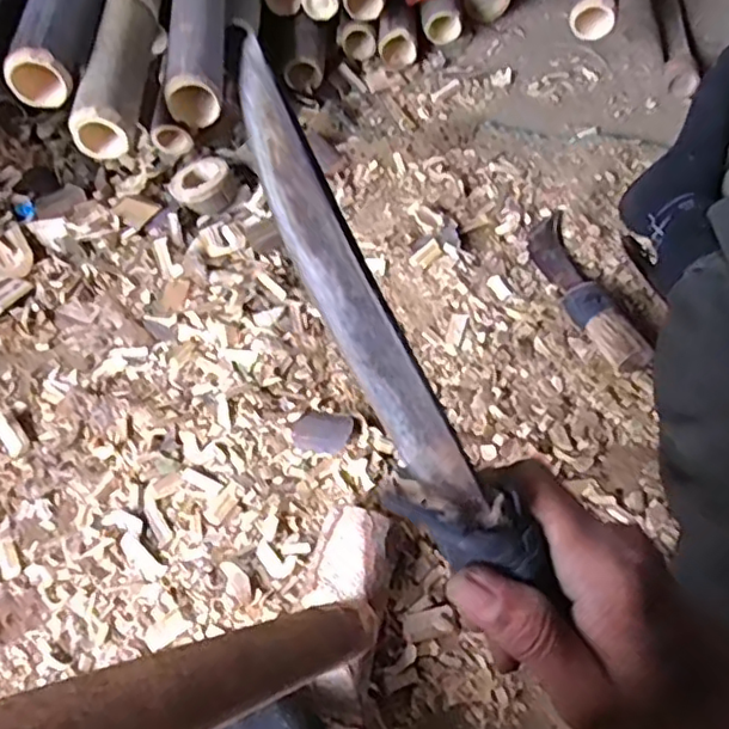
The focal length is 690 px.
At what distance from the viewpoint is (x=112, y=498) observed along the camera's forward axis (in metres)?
0.672

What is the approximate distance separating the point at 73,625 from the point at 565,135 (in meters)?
0.833

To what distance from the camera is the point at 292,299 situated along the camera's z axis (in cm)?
79.8

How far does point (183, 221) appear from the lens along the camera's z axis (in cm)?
83.2

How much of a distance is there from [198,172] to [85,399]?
322 mm

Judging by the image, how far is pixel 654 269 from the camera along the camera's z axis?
0.822m

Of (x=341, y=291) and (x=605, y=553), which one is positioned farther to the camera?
(x=605, y=553)

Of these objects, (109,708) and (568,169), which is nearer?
(109,708)

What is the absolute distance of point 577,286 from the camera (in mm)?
795

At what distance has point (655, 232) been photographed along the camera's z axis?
0.806 metres

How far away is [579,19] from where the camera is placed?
905 mm

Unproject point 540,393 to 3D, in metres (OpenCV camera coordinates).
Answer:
(0.189, 0.031, 0.741)

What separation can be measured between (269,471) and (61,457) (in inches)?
8.28

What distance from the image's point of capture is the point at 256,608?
0.620 meters

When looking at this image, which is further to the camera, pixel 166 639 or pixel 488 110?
pixel 488 110

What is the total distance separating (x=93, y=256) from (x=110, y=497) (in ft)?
0.998

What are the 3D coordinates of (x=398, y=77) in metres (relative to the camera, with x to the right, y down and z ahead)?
(0.049, -0.417, 1.003)

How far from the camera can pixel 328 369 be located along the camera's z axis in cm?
75.5

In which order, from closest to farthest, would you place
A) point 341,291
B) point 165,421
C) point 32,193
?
point 341,291
point 165,421
point 32,193

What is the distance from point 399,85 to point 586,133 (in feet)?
0.894

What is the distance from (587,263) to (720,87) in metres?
0.252

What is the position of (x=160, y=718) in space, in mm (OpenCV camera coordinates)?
(-91, 158, 308)

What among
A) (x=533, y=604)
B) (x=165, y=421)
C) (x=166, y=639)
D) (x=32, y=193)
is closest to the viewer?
(x=533, y=604)
